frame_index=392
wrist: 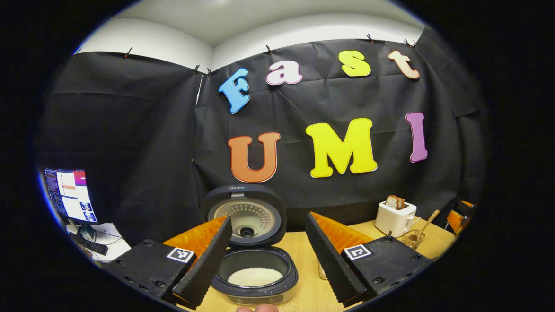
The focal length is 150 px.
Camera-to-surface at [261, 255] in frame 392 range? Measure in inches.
13.4 in

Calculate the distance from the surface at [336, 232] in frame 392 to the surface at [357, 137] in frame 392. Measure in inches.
24.5 in

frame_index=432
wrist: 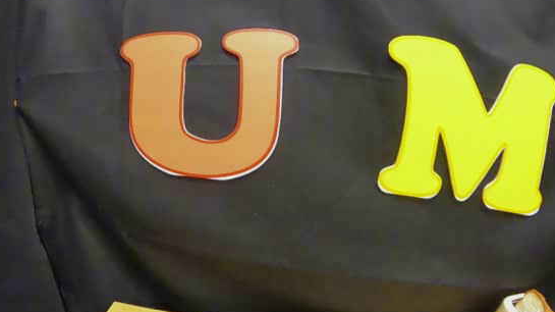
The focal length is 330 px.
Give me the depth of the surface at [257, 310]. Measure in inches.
23.2 in

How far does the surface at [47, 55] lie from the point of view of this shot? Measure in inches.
20.1 in

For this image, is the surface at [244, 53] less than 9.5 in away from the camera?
no

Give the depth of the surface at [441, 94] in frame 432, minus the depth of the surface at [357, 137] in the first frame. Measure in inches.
-6.9 in

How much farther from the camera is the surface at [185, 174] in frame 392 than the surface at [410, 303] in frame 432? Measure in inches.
10.2 in

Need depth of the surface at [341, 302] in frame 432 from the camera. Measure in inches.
21.9 in

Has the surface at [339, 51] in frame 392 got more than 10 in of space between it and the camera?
yes

